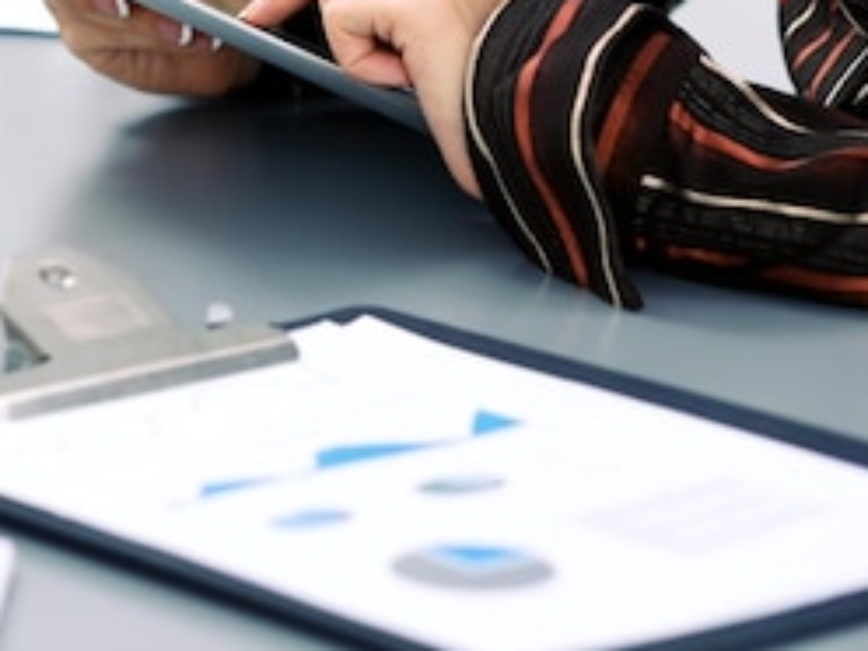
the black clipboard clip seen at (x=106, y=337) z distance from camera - 1.5 metres
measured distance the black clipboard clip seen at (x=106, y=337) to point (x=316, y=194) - 0.2 metres
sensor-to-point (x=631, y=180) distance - 1.6 metres
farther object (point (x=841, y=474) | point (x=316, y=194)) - Point (x=316, y=194)
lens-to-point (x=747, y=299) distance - 1.6 metres
